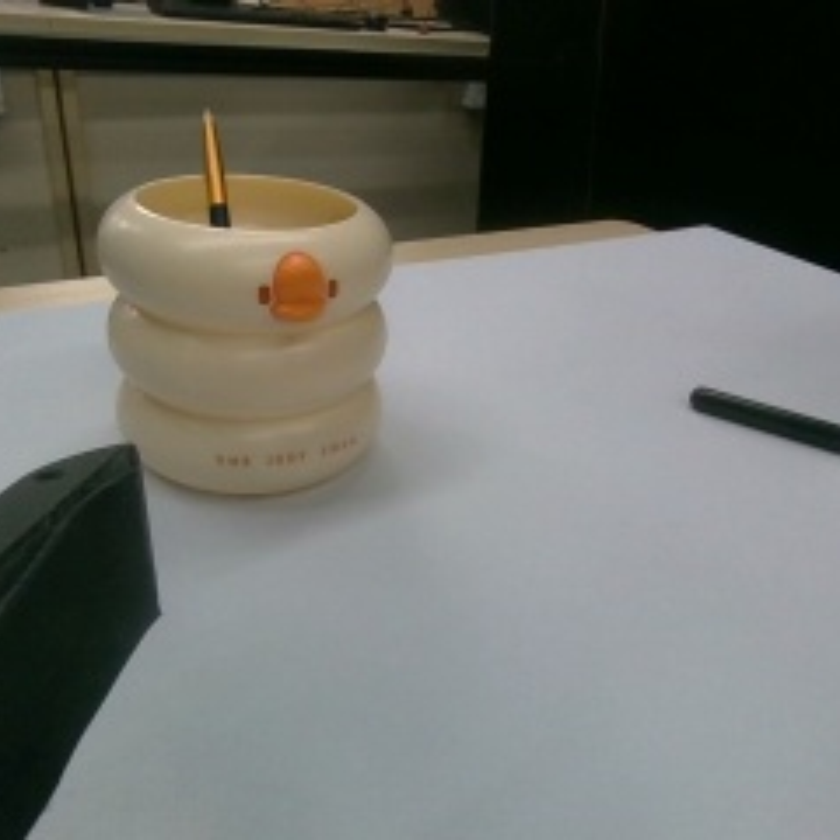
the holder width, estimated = 3.8 inches
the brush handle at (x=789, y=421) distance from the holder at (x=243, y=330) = 10.2 inches
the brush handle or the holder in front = The holder
